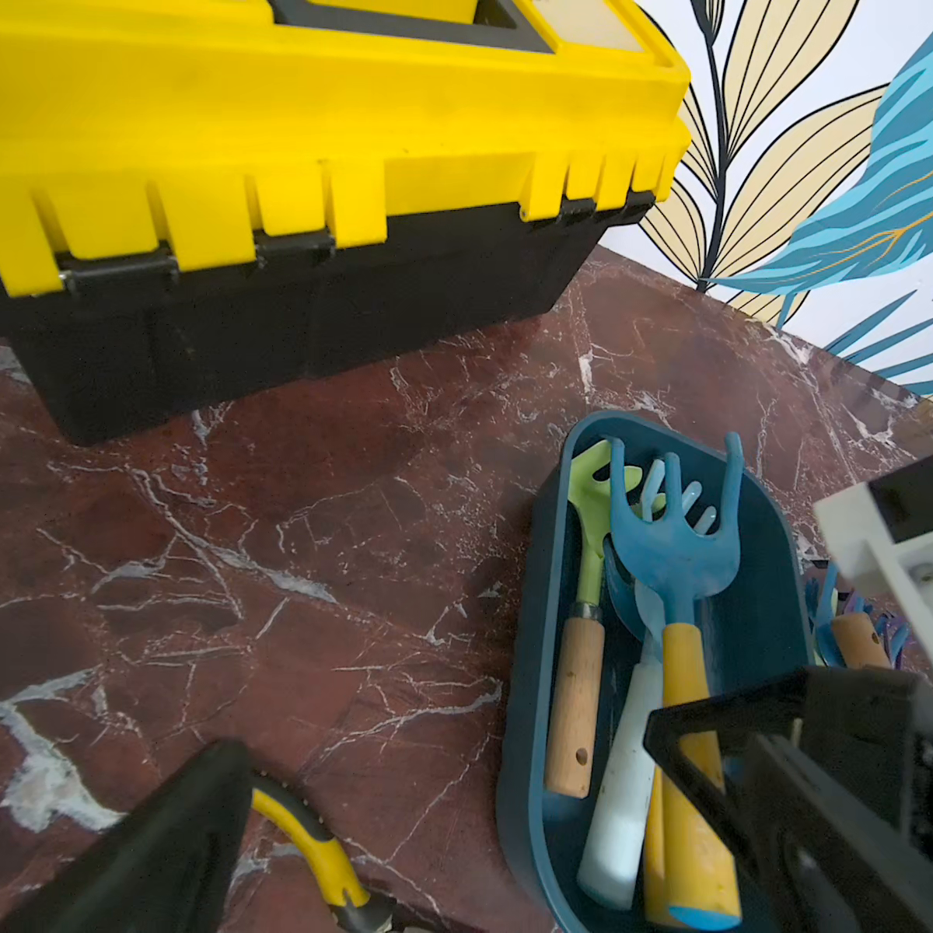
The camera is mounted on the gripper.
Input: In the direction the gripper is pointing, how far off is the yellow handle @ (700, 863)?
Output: Roughly 7.0 cm.
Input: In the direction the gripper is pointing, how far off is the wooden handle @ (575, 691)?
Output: Roughly 12.5 cm.
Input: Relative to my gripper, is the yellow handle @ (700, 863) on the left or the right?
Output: Right.
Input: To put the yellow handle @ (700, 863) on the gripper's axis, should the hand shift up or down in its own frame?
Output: Down.
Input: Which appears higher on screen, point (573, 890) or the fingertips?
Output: The fingertips.
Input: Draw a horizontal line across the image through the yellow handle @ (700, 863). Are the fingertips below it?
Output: No.
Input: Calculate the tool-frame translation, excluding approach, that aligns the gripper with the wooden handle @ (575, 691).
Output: Right: 4.1 cm / down: 12.7 cm.
